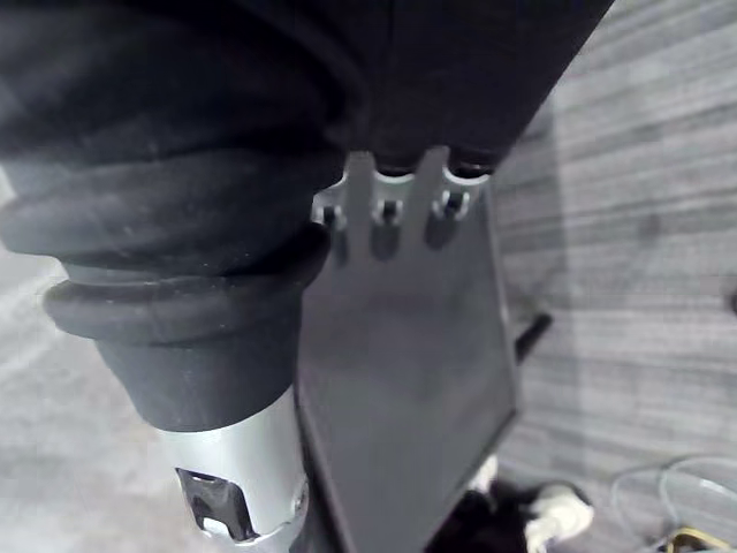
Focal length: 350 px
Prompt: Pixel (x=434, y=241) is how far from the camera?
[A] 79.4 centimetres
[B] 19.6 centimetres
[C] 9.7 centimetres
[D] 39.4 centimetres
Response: B

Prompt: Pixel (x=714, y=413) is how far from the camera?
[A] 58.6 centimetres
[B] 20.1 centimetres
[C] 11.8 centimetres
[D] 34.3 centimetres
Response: A

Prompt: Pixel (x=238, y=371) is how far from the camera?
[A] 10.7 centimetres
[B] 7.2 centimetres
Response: B

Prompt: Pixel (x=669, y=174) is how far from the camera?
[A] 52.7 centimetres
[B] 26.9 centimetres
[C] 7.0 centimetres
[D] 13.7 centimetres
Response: A

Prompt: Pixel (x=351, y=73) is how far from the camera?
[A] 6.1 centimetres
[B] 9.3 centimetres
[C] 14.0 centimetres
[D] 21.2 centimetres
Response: A

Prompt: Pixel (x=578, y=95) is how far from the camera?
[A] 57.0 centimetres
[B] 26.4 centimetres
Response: A

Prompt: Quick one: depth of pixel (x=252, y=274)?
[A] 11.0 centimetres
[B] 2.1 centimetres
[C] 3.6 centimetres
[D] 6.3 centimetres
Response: D

